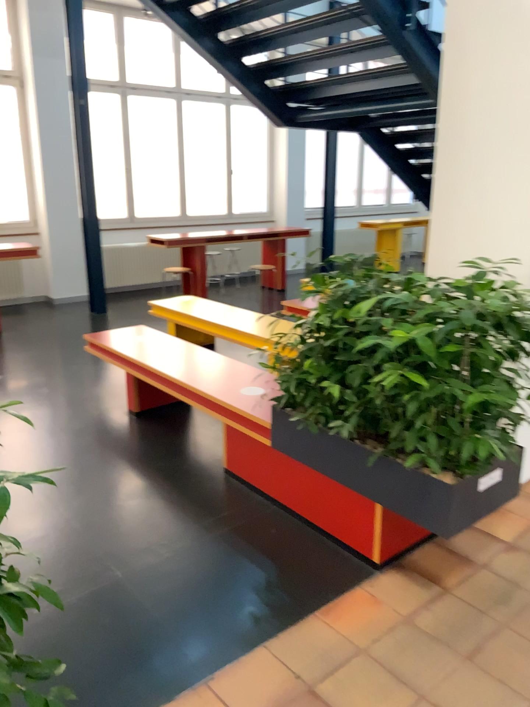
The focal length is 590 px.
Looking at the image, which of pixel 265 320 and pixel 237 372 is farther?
pixel 265 320

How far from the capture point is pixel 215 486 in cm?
316

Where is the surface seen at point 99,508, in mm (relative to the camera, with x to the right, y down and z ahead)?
(-815, 804, 2932)

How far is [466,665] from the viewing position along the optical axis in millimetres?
1994

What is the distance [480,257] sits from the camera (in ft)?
7.54

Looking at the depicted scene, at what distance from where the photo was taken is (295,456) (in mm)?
2762

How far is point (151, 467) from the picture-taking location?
336cm

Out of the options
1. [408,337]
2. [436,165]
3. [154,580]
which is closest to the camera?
[408,337]

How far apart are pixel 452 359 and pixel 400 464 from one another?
45 centimetres

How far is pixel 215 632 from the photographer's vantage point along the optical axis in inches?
83.9

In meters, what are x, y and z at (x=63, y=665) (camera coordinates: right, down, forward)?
(-0.66, 1.06, 1.96)

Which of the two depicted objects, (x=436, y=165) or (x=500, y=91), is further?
(x=436, y=165)

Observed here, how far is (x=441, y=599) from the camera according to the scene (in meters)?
2.31

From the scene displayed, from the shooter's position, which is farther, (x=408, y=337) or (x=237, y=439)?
(x=237, y=439)

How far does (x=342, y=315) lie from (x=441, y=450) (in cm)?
66

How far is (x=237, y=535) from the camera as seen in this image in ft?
8.95

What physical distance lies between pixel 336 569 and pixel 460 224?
1772mm

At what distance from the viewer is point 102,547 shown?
263 cm

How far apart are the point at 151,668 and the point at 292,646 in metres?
0.48

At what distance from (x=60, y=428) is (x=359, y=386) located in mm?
2275

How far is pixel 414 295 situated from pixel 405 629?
1235 mm

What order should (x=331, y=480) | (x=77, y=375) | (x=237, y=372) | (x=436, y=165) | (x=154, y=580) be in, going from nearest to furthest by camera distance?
(x=154, y=580)
(x=331, y=480)
(x=436, y=165)
(x=237, y=372)
(x=77, y=375)

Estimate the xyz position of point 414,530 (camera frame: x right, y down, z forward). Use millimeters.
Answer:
(673, 827, 2654)
